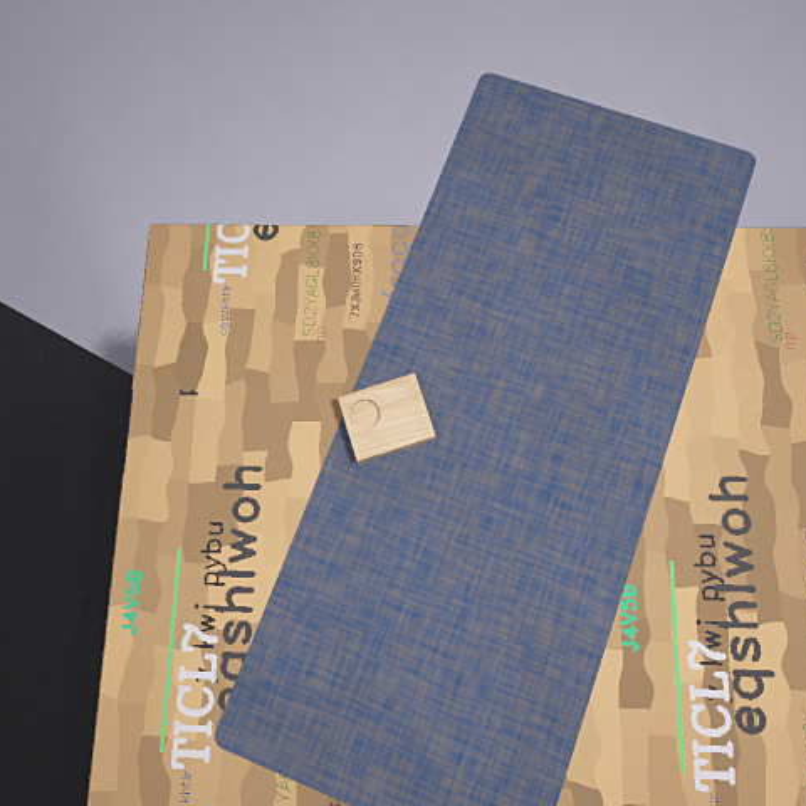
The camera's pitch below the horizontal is 78 degrees.
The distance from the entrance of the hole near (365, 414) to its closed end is 0.6 cm.
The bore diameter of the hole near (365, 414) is 2.4 cm.
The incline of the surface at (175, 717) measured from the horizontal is 0 degrees.
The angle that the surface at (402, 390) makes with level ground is 0 degrees.
